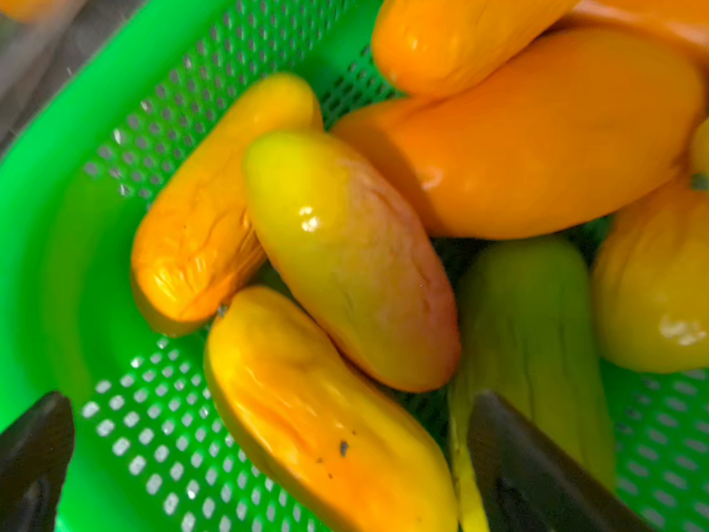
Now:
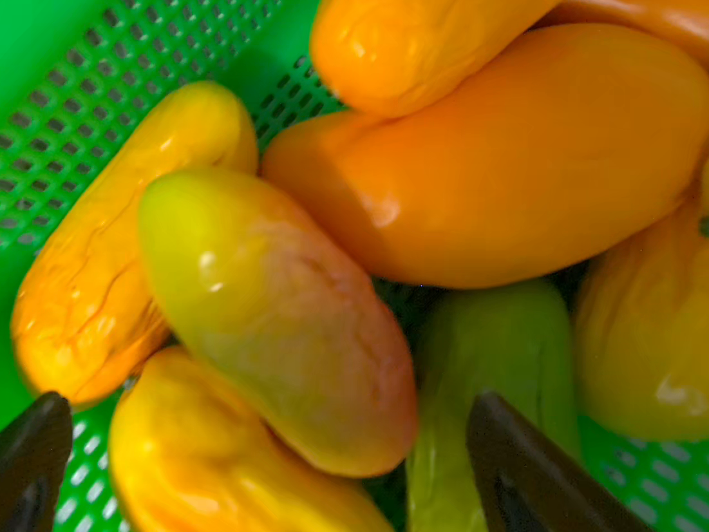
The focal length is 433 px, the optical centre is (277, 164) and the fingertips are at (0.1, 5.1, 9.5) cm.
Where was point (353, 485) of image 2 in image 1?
[405, 405]
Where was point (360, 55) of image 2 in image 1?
[414, 47]
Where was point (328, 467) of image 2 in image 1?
[386, 379]
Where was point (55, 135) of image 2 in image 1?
[175, 108]
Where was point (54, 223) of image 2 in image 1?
[163, 182]
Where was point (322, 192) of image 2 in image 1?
[380, 161]
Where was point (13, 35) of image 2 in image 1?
[164, 28]
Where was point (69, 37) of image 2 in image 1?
[197, 31]
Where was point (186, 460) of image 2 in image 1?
[273, 362]
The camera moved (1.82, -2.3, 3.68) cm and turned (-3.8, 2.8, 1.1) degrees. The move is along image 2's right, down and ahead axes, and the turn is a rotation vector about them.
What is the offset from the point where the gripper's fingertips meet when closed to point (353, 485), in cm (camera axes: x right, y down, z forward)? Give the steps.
Match in image 1: (405, 405)
Lens distortion: small
With the camera's turn undone = (405, 405) rotated by (3.8, -2.8, -1.1) degrees = (383, 364)
Disparity in y = 364 - 485 = -121 px
Pixels from centre = 364 - 164 = 200 px
Depth = (focal length * move down - pixels from centre * move ahead) / disparity = (433 * (-2.3) - 200 * 3.68) / (-121) = (-995.9 - 736) / (-121) = -1731.9 / (-121) = 14.3 cm
Right of the camera: about 2.5 cm
Down from the camera: about 9.9 cm
Offset = (right, down, depth) - fingertips = (2.5, 9.9, 14.3) - (0.1, 5.1, 9.5) = (2.4, 4.8, 4.8) cm
Is that point where the fingertips would close? no
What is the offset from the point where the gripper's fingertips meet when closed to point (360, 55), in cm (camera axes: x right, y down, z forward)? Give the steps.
Match in image 1: (414, 47)
Lens distortion: small
With the camera's turn undone = (414, 47) rotated by (3.8, -2.8, -1.1) degrees = (391, 15)
Disparity in y = 15 - 55 = -40 px
Pixels from centre = 15 - 164 = -149 px
Depth = (focal length * move down - pixels from centre * move ahead) / disparity = (433 * (-2.3) - (-149) * 3.68) / (-40) = (-995.9 - (-548.32)) / (-40) = -447.58 / (-40) = 11.2 cm
Right of the camera: about 2.1 cm
Down from the camera: about -2.6 cm
Offset = (right, down, depth) - fingertips = (2.1, -2.6, 11.2) - (0.1, 5.1, 9.5) = (2.0, -7.7, 1.7) cm
Is that point where the fingertips would close? no
